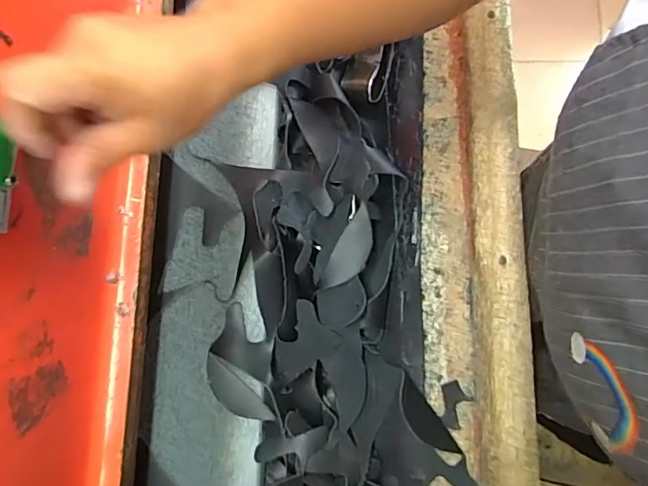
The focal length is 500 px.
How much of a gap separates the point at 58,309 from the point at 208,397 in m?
0.16

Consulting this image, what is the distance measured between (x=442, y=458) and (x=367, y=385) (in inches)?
3.51

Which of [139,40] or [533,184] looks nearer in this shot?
[139,40]

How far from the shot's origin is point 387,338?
46.2cm

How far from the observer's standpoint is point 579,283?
0.27 metres

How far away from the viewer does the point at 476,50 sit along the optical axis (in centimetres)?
47.2

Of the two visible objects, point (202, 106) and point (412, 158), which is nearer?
point (202, 106)

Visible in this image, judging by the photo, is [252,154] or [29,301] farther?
[252,154]

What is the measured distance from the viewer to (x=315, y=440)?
427 millimetres

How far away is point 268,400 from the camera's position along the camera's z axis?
440 mm

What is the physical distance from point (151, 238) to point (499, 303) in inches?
12.01

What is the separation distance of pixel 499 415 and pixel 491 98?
27.6cm

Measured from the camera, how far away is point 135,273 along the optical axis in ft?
1.35

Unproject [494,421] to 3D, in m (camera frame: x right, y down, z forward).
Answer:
(0.141, 0.148, 0.411)

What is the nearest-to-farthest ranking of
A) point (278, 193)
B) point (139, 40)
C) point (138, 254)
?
1. point (139, 40)
2. point (138, 254)
3. point (278, 193)

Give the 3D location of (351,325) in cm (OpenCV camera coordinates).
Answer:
(2.5, 7.4, 44.6)

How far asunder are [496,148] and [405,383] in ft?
0.74

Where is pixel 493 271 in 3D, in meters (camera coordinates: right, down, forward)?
(0.147, 0.024, 0.433)

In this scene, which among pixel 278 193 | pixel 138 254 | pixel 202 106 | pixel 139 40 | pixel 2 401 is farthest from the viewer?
pixel 278 193

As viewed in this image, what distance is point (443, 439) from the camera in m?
0.43

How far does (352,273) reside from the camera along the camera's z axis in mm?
454

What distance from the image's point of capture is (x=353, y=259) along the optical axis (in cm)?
45.4

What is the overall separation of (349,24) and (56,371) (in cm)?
29.9
